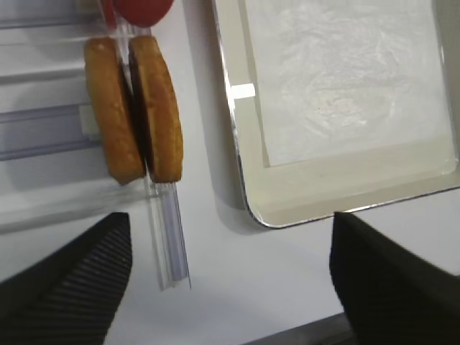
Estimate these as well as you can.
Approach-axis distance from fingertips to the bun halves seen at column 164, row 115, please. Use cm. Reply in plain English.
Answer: 9.2 cm or so.
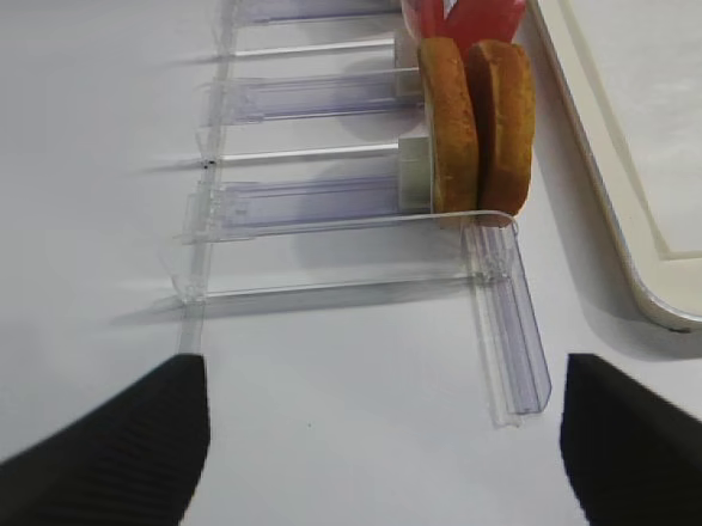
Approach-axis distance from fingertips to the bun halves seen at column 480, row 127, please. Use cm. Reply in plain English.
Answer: 18.2 cm or so.
